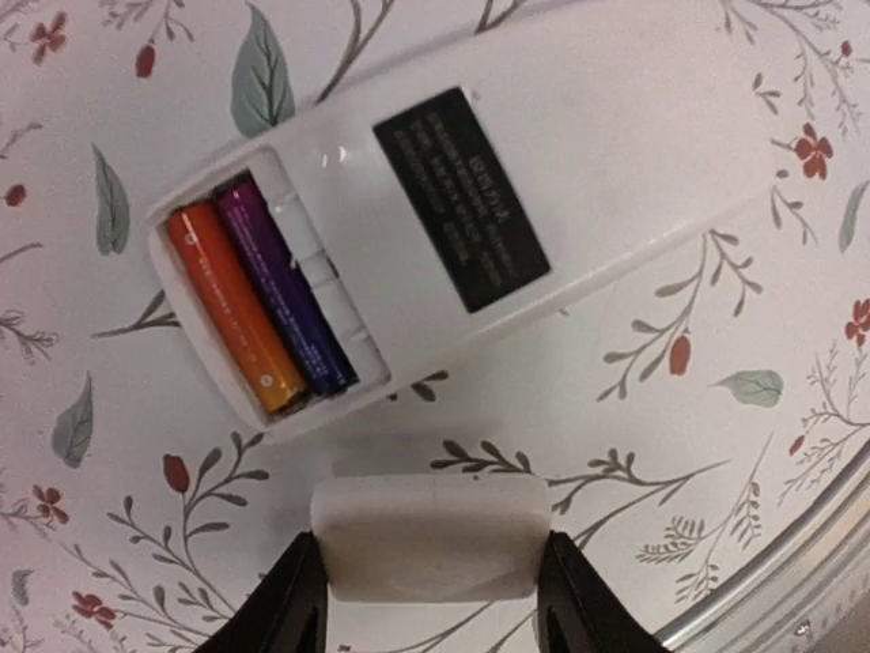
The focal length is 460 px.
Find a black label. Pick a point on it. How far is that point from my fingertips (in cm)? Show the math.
Where the fingertips would meet: pixel (432, 559), depth ~ 9.3 cm
Black label: pixel (439, 153), depth ~ 7.6 cm
Ahead = object depth - fingertip depth = 7.6 - 9.3 = -1.7 cm
Right of the fingertips ~ 0.1 cm
Down from the fingertips ~ -8.1 cm
Straight-line distance = sqrt(ahead**2 + right**2 + down**2) = sqrt((-1.7)**2 + 0.1**2 + (-8.1)**2) = 8.3 cm
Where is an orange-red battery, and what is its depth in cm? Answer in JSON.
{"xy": [195, 227], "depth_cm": 7.8}
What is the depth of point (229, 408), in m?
0.100
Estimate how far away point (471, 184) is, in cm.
7.7
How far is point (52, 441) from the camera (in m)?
0.098
